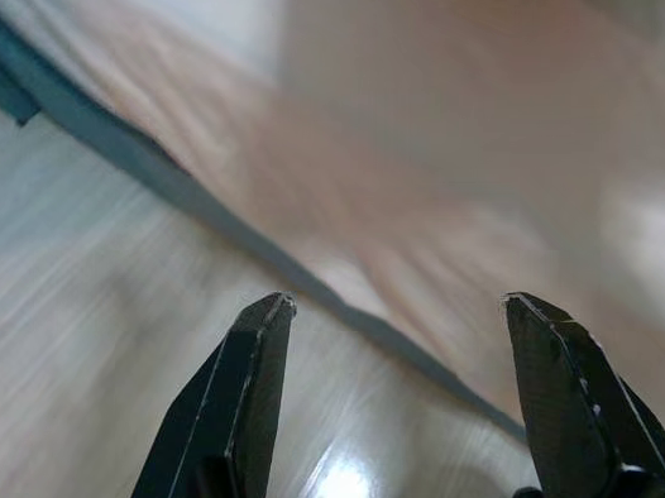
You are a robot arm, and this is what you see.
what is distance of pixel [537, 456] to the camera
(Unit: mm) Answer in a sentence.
From where the picture was taken, pixel [537, 456] is about 90 millimetres away.

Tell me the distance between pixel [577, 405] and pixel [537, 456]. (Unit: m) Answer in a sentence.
The distance from pixel [577, 405] to pixel [537, 456] is 0.019 metres.

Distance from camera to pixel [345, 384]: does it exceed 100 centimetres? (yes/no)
no

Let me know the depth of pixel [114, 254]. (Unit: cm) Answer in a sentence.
In this image, the depth of pixel [114, 254] is roughly 71.1 centimetres.

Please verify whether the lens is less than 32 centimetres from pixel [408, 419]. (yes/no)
no

